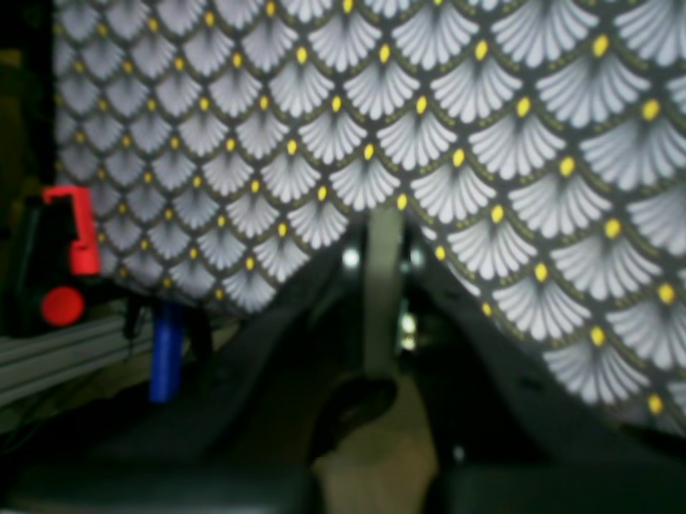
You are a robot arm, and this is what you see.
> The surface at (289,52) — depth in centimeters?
18.1 centimeters
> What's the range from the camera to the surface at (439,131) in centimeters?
15.5 centimeters
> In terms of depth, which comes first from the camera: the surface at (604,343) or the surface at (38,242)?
The surface at (604,343)
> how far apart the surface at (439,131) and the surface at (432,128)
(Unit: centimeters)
0.3 centimeters
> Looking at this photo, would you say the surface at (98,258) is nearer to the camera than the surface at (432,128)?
No
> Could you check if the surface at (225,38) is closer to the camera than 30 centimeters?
Yes
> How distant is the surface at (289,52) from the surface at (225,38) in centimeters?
4.0 centimeters
